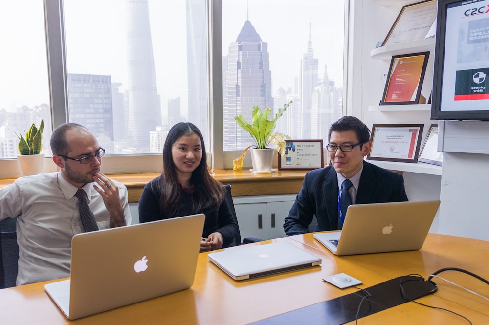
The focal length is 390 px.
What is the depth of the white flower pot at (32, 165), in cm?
239.5
